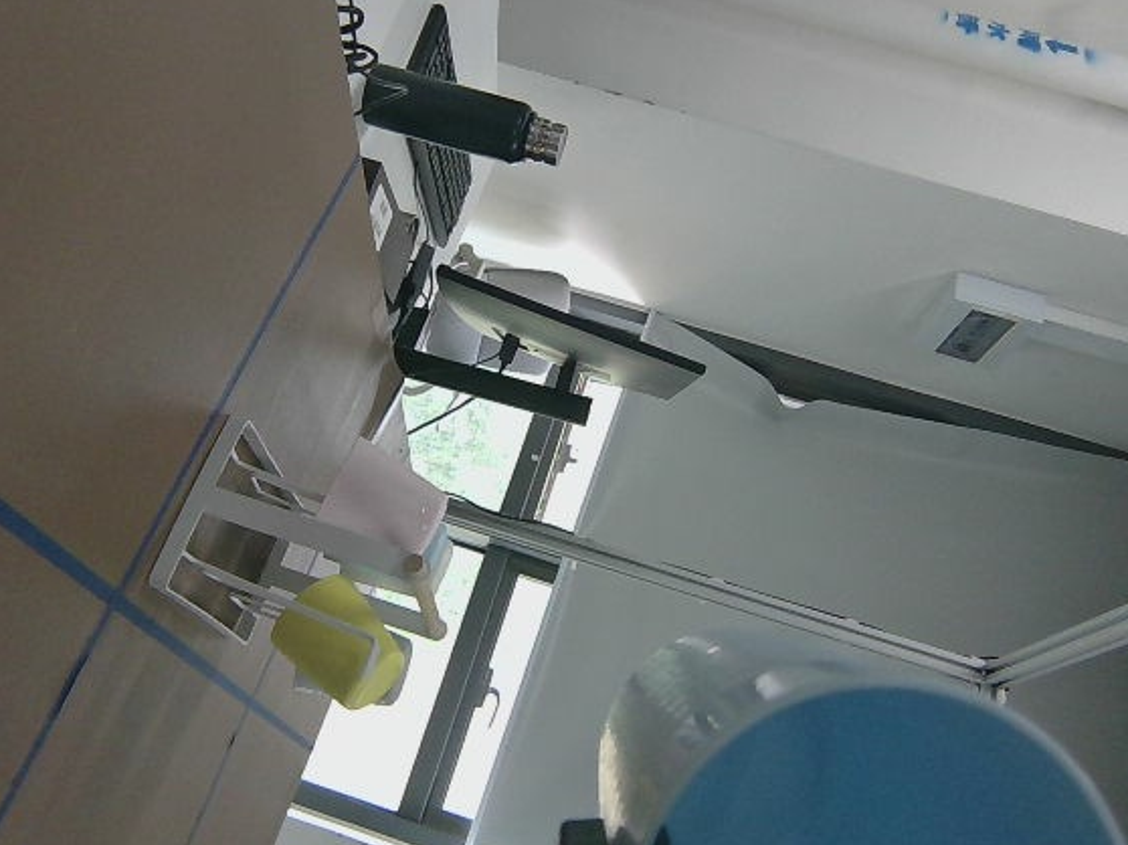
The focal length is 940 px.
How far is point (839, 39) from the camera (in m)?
2.42
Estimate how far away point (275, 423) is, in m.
0.79
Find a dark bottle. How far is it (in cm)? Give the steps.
Location: (417, 106)
Edges: (365, 92), (562, 145)
Size in pixels = √((562 - 365)² + (145 - 92)²) = 204 px
Physical size ≈ 22.7 cm
Depth = focal length · physical size / size in pixels = 940 · 22.7 / 204 = 104.6 cm
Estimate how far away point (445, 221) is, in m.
1.50
